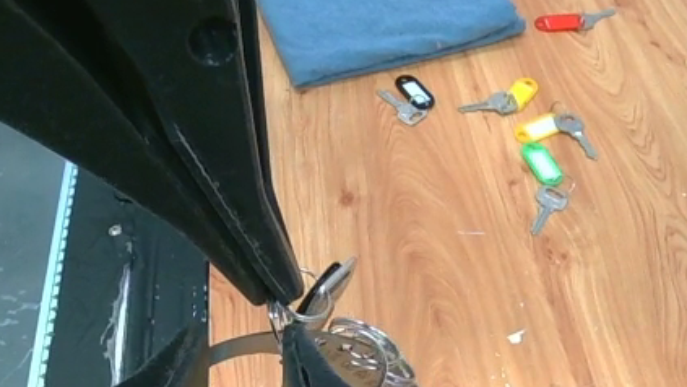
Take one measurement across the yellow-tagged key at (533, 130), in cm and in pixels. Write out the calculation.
Real span ≈ 3.8 cm
Endpoints: (516, 138), (554, 122)
Apparent span = √((554 - 516)² + (138 - 122)²) = 41 px
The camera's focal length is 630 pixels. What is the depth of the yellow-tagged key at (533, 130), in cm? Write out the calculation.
Distance from the camera = focal length · real span / apparent span = 630 · 3.8 / 41 = 58.4 cm
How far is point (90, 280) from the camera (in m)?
0.501
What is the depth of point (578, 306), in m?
0.473
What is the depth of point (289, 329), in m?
0.148
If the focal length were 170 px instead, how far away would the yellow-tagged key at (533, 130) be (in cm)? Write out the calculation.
Distance from the camera = focal length · real span / apparent span = 170 · 3.8 / 41 = 15.8 cm
